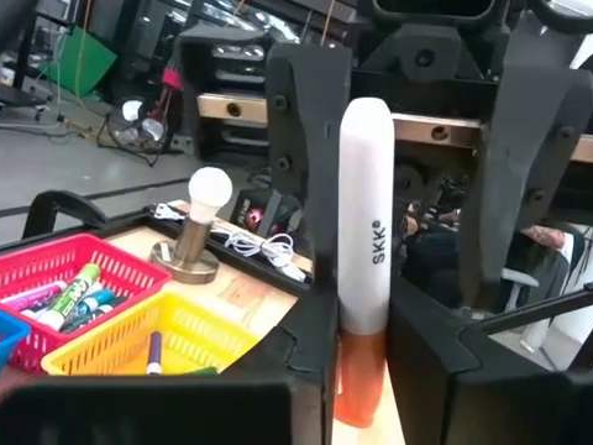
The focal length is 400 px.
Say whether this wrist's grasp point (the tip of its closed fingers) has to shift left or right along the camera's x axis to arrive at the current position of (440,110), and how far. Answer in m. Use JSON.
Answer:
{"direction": "right", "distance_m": 0.037}

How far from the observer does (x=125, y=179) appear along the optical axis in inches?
137.29

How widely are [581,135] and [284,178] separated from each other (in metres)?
0.109

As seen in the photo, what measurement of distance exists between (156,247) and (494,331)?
51.5 centimetres

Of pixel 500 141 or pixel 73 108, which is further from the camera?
pixel 73 108

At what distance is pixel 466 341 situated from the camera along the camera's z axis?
0.217 ft

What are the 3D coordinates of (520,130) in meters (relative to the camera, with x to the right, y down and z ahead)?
(0.068, -0.028, 0.116)

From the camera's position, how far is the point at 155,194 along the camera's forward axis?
3436 mm

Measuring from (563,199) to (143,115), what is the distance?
4.453m

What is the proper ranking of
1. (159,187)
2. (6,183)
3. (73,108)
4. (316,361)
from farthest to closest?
(73,108) → (159,187) → (6,183) → (316,361)

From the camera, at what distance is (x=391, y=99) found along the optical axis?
0.151 m

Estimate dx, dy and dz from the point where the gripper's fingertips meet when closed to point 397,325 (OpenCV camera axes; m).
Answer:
(0.003, 0.002, -0.025)

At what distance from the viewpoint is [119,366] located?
35.9cm

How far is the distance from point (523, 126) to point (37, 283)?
43.6 cm

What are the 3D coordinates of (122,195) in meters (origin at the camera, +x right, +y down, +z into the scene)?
(-1.324, -0.203, 3.160)

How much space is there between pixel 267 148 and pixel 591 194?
0.443 feet

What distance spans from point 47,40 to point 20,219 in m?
3.223

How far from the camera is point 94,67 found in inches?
180.06

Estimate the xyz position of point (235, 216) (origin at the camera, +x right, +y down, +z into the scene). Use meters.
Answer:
(-0.380, -0.034, 2.558)

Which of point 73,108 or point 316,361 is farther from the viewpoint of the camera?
point 73,108

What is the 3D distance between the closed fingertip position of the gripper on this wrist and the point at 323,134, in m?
0.050

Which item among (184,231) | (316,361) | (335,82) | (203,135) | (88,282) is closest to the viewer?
(316,361)

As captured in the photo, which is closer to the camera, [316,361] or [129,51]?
[316,361]

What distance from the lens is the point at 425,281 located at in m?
2.190

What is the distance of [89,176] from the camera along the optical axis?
3.262 metres

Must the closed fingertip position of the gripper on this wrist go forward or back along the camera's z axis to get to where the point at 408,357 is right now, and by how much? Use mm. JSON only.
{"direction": "back", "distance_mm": 31}

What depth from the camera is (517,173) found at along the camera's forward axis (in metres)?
0.107
